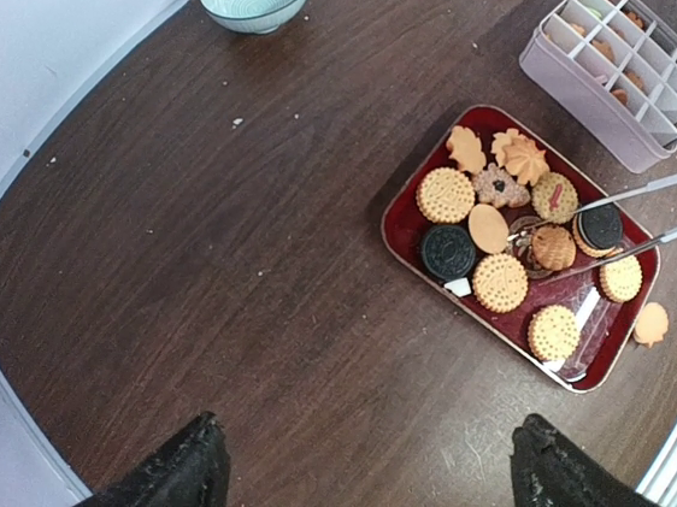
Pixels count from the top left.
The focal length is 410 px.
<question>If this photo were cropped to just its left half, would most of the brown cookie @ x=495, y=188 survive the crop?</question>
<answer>no</answer>
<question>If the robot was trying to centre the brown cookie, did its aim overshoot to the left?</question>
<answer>yes</answer>
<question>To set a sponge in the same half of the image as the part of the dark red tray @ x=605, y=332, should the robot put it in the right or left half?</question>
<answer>right</answer>
